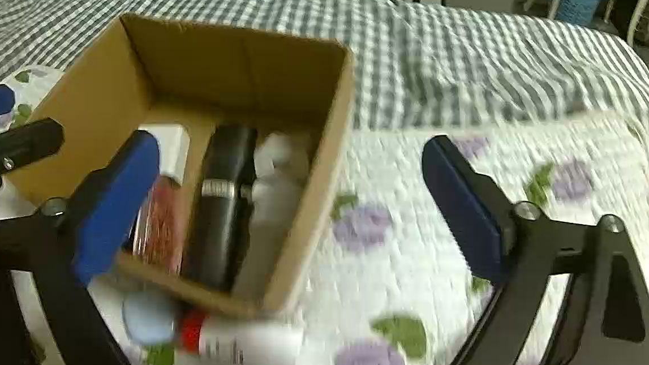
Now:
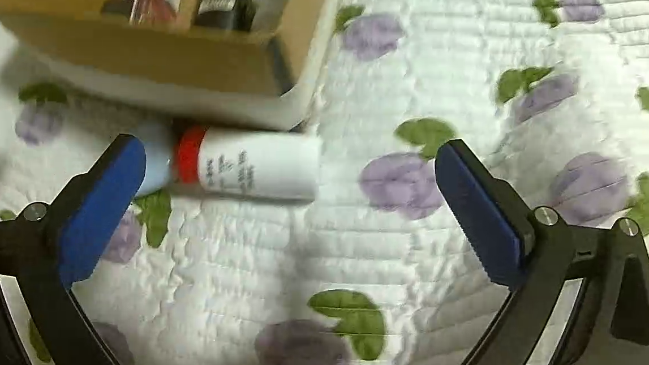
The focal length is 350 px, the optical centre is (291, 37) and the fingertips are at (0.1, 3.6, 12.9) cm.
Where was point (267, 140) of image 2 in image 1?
[257, 332]
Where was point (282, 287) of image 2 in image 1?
out of view
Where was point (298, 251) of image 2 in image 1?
out of view
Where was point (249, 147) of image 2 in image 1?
[241, 337]
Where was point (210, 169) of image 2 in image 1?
[208, 347]
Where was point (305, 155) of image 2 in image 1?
[289, 343]
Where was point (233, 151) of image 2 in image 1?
[228, 338]
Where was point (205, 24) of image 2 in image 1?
[206, 213]
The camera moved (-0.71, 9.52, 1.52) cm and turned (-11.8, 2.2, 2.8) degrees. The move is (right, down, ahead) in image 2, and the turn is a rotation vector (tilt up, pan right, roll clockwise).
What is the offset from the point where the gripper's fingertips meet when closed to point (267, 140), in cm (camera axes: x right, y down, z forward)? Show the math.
Same point in image 1: (257, 332)
Lens distortion: too large to triangulate
Estimated depth ≈ 17.8 cm
Right of the camera ≈ -1.3 cm
Down from the camera ≈ 5.4 cm
Offset = (right, down, depth) − fingertips = (-1.3, 5.4, 17.8) − (0.1, 3.6, 12.9) = (-1.4, 1.8, 4.9) cm
Between the fingers? no
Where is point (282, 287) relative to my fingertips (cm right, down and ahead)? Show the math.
Same point in image 1: out of view, so can't triangulate
Estimated depth ≈ 14.8 cm
Right of the camera ≈ -0.4 cm
Down from the camera ≈ 13.0 cm
Offset = (right, down, depth) − fingertips = (-0.4, 13.0, 14.8) − (0.1, 3.6, 12.9) = (-0.5, 9.4, 1.9) cm
Between the fingers? no
